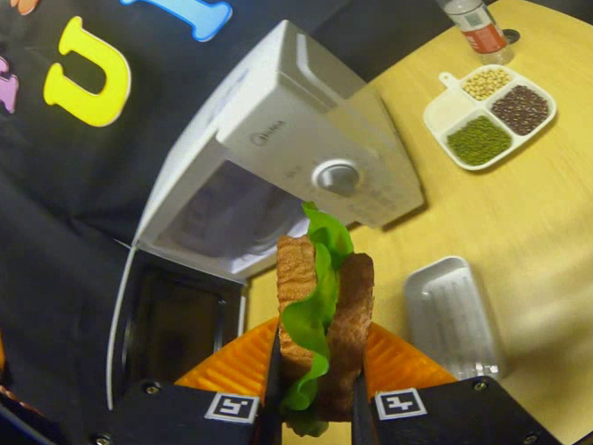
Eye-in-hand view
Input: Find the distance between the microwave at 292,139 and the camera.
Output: 23.4 cm
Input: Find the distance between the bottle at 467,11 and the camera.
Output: 21.1 cm
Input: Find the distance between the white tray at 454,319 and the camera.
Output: 23.7 cm
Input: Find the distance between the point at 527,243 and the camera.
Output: 21.2 cm
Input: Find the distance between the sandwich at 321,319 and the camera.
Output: 10.6 cm
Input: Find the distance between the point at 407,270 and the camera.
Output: 31.9 cm
